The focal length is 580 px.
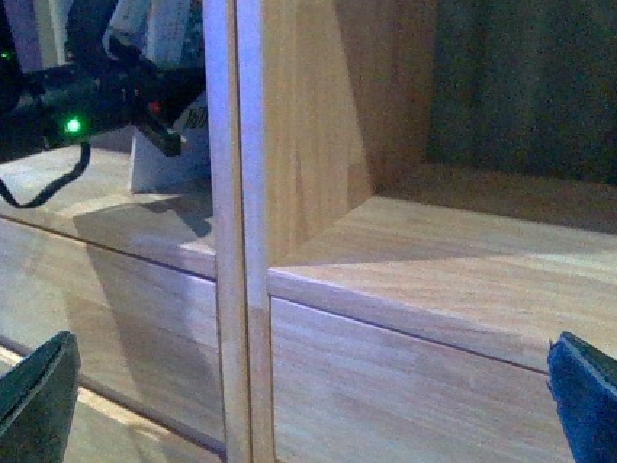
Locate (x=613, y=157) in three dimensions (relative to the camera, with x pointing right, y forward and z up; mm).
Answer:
(307, 605, 75)

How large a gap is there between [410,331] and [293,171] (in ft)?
0.39

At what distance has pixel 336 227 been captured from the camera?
0.43 meters

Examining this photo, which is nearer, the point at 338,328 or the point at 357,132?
the point at 338,328

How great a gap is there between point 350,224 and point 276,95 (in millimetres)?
136

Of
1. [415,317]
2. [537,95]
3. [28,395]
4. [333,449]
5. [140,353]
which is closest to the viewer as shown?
[28,395]

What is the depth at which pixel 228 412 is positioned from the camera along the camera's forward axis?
0.43 m

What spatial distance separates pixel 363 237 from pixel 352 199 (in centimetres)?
5.1

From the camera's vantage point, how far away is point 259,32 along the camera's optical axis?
30.8cm

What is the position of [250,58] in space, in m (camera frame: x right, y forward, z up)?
(-0.032, 0.314, 0.095)

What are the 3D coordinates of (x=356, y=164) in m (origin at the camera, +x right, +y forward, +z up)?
(0.036, 0.448, 0.051)

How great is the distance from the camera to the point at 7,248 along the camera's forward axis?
1.678ft

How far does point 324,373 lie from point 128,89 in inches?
9.18

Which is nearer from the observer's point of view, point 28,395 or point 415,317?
point 28,395

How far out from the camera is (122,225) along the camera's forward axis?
16.90 inches

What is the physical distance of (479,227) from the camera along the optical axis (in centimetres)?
44.0

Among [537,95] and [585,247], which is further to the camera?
[537,95]

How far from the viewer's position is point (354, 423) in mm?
373

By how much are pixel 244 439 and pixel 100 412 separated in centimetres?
17.3

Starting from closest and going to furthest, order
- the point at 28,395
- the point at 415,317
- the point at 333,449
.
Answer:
the point at 28,395 < the point at 415,317 < the point at 333,449

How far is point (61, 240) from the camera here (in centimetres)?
46.4

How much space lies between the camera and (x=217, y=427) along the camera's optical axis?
1.458ft

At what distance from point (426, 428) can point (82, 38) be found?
0.33 m
